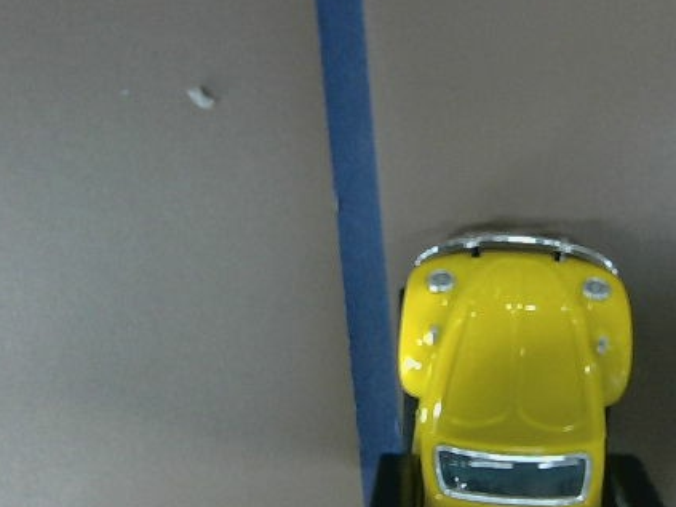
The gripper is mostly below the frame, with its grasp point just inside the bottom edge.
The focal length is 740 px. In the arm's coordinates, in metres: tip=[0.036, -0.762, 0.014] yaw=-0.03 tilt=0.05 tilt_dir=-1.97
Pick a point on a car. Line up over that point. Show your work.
Car: at (515, 322)
Spot straight below the gripper: (507, 499)
Gap right in the picture ~ 0.002 m
Gap up in the picture ~ 0.043 m
Picture right, in the arm's axes = (cos(yaw), sin(yaw)) = (cos(-0.03), sin(-0.03)) = (1.000, -0.030)
Picture up, in the arm's axes = (-sin(yaw), cos(yaw)) = (0.030, 1.000)
Move = gap right * picture right + gap up * picture up = 0.002 * (1.000, -0.030) + 0.043 * (0.030, 1.000) = (0.003, 0.043) m
New position = tip + move = (0.036, -0.762) + (0.003, 0.043) = (0.039, -0.719) m
Distance to move = sqrt(0.003**2 + 0.043**2) = 0.043 m
Lined up already (within 0.02 m)? 0.043 >= 0.02, so no
